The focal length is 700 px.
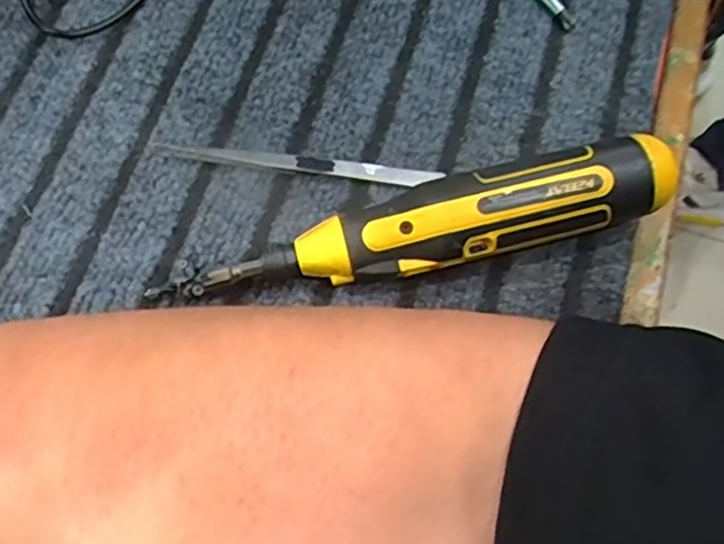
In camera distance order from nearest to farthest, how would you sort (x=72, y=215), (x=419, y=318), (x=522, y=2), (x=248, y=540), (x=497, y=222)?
(x=248, y=540) → (x=419, y=318) → (x=497, y=222) → (x=72, y=215) → (x=522, y=2)

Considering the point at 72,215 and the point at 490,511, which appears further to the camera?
the point at 72,215

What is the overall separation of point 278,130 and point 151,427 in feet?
0.60

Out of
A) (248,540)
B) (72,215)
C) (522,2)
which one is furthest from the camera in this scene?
(522,2)

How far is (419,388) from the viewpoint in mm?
191

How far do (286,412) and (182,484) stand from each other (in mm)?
33

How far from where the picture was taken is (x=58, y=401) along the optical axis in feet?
0.62

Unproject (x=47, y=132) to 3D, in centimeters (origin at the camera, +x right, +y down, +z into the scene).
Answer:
(-14.8, -6.5, 32.7)

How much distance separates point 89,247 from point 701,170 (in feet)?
3.17

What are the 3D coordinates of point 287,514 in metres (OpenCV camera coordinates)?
(-0.020, 0.065, 0.186)

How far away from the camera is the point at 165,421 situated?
187 mm

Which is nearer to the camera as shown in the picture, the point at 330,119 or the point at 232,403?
the point at 232,403

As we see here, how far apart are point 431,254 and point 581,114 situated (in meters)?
0.12

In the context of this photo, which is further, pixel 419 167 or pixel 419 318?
pixel 419 167

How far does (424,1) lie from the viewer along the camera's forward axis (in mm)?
360

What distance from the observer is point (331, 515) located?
188 mm

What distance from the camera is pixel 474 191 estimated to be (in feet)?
0.93

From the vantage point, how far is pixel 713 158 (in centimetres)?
101.3

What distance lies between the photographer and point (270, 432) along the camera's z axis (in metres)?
0.18

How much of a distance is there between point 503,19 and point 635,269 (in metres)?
0.15

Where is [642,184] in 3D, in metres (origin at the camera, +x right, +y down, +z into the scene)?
(0.116, -0.036, 0.288)

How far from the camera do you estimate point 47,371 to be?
194mm

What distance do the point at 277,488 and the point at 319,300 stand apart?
12.5 cm
